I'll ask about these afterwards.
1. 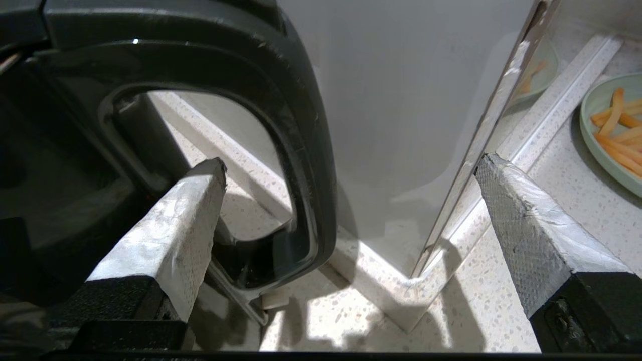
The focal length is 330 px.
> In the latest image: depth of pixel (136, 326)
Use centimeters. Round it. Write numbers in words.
Seven centimetres.
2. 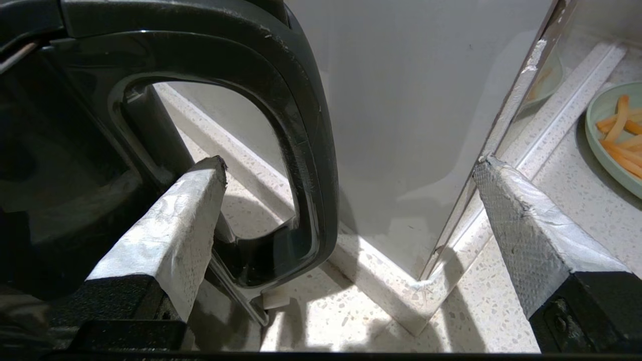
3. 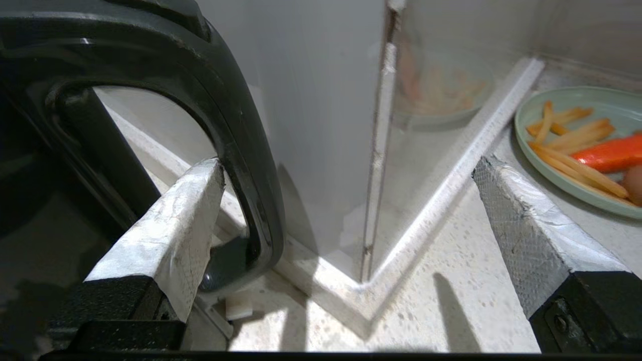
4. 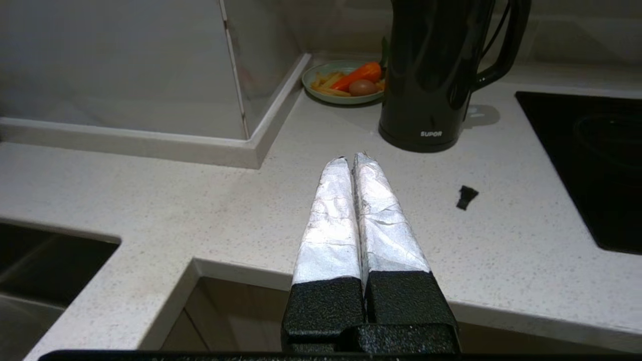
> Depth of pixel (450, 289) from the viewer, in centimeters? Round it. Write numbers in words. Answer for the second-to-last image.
Twenty-six centimetres.
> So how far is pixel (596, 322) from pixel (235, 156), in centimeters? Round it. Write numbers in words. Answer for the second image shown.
Twenty-six centimetres.
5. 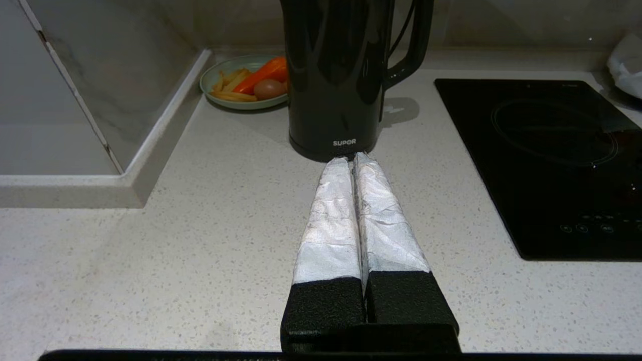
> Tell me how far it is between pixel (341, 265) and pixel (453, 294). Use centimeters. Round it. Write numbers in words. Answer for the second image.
Nine centimetres.
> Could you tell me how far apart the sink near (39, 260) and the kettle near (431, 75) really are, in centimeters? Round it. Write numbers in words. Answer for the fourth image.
Sixty-three centimetres.
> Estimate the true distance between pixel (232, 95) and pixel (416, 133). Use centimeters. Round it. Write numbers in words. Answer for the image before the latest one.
Twenty-nine centimetres.
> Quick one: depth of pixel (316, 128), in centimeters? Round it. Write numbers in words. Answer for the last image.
Forty-five centimetres.
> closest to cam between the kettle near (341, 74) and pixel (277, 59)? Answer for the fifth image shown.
The kettle near (341, 74).
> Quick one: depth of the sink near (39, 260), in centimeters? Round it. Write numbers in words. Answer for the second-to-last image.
Forty-eight centimetres.
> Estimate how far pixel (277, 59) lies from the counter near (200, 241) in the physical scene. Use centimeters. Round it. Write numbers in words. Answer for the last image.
Thirty-nine centimetres.
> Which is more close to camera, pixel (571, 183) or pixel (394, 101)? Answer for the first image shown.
Pixel (394, 101).
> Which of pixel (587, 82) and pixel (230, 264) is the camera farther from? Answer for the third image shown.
Pixel (587, 82).
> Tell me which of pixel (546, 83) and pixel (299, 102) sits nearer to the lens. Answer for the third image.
Pixel (299, 102).
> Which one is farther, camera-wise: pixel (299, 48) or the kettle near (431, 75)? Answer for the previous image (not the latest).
Pixel (299, 48).
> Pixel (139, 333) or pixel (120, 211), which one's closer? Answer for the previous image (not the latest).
Pixel (139, 333).
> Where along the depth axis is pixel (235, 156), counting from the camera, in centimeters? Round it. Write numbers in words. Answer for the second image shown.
Twenty-nine centimetres.
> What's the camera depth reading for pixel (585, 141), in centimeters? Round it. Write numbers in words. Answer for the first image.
Thirty-three centimetres.
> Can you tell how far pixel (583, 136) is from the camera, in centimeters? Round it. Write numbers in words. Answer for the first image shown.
Thirty-one centimetres.
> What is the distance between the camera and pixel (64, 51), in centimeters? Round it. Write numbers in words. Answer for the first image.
Seven centimetres.
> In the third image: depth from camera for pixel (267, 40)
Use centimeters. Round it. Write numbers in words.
Twelve centimetres.
